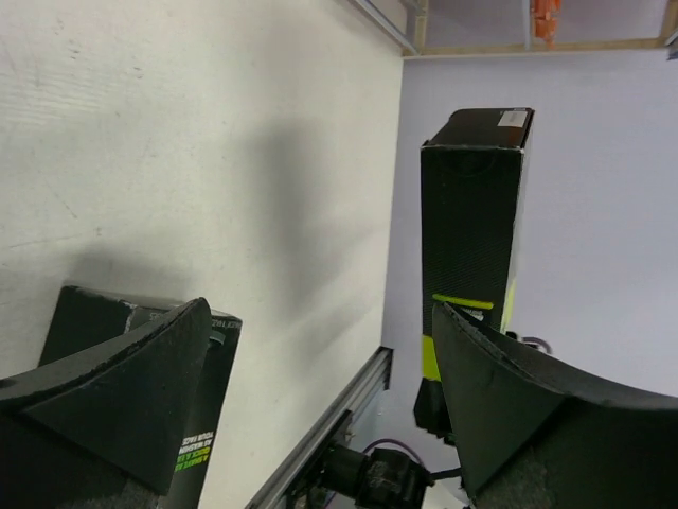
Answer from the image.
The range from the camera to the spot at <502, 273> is 10 inches.
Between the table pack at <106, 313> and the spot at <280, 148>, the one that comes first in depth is the table pack at <106, 313>.
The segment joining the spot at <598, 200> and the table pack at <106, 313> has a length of 28 inches.
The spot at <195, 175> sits 12 inches from the camera.
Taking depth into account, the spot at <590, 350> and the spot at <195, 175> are 28 inches apart.
